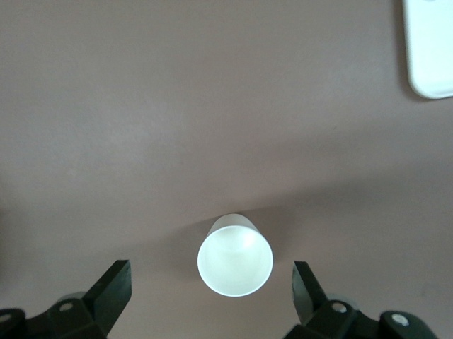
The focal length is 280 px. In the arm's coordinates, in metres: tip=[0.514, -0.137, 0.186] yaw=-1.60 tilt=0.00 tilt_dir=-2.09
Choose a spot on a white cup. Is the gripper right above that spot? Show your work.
White cup: pixel (235, 254)
Where the gripper would land: (220, 206)
Error right in the picture ≈ 0.018 m
Error up in the picture ≈ -0.064 m
Picture right, in the arm's axes = (cos(yaw), sin(yaw)) = (cos(-1.60), sin(-1.60)) = (-0.029, -1.000)
Picture up, in the arm's axes = (-sin(yaw), cos(yaw)) = (1.000, -0.029)
Move = error right × picture right + error up × picture up = 0.018 × (-0.029, -1.000) + (-0.064) × (1.000, -0.029) = (-0.065, -0.016) m
Target = tip + move = (0.514, -0.137) + (-0.065, -0.016) = (0.449, -0.153) m
Distance to move = √((-0.065)² + (-0.016)²) = 0.067 m
Lined up (within 0.02 m)? 0.067 ≥ 0.02, so no
